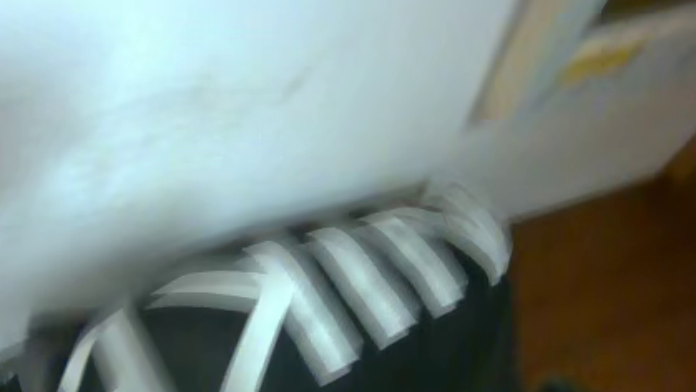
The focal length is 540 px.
- The surface at column 196, row 175 vs the surface at column 60, row 143: how much deeper into the scene is the first? Answer in centimeters. Digits only.
= 5.0
- The surface at column 560, row 165 vs the surface at column 500, row 27: how much deeper into the scene is the first? Answer in centimeters. Digits only.
= 14.9
- depth from camera for the surface at column 487, row 249
Answer in centimeters. Digits only.
= 27.0
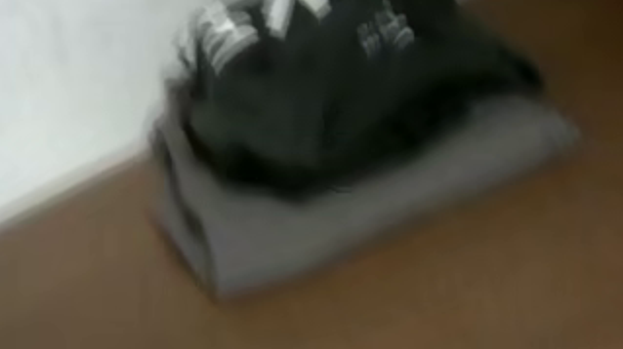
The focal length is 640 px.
- The surface at column 6, row 207 vs the surface at column 573, row 287: how much deeper into the scene is the first? Answer in centimeters. Digits only.
= 23.2
- depth from camera for the surface at column 348, row 51
Answer in centimeters. Digits only.
= 43.7
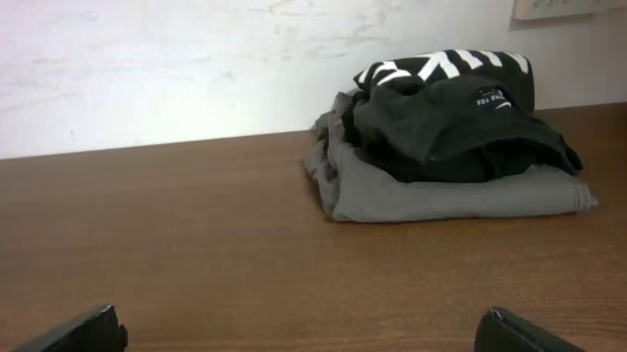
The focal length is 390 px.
- The surface at column 586, row 19 vs the surface at column 605, row 349: how much deeper into the scene is the first? Answer in centimeters. Digits only.
= 30.3
- depth from camera for the surface at column 102, row 200
Answer in centimeters. Digits only.
= 47.4
